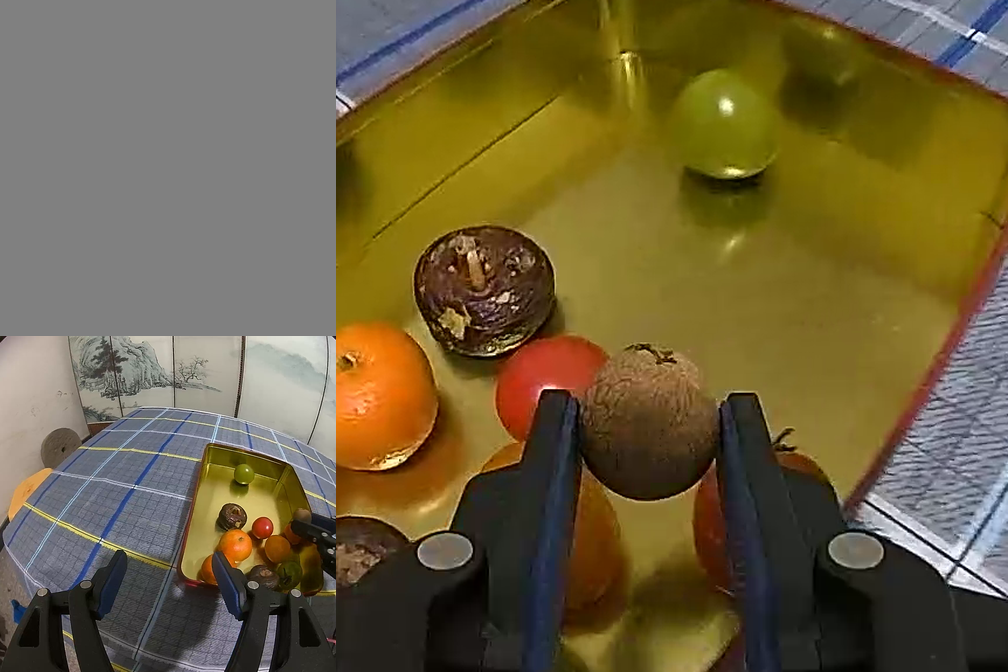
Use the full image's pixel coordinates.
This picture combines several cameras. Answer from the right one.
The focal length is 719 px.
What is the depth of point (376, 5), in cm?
35.4
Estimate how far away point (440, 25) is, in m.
0.333
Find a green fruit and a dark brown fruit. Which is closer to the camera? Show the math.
Green fruit: at (724, 126), depth ≈ 22.2 cm
Dark brown fruit: at (482, 290), depth ≈ 19.1 cm
Depths: 19.1 < 22.2
Closer: dark brown fruit
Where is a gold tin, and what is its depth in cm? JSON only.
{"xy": [371, 185], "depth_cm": 22.5}
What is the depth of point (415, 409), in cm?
16.8
